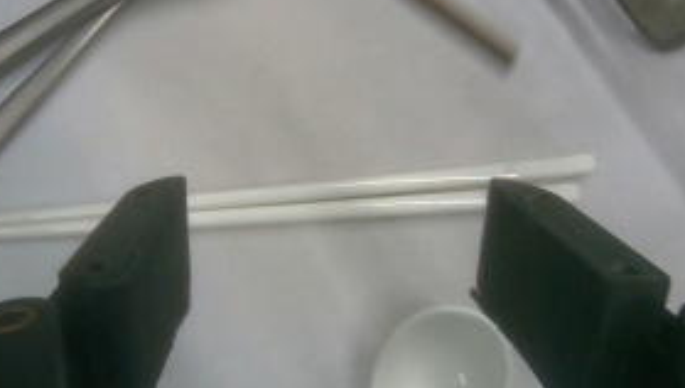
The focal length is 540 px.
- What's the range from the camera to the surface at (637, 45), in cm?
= 21.9
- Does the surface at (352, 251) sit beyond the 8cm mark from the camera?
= Yes
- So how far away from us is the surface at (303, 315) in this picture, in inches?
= 7.4
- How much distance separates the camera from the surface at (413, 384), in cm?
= 18.9
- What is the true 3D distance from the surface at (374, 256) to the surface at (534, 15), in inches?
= 4.5
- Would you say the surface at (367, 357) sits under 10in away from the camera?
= Yes
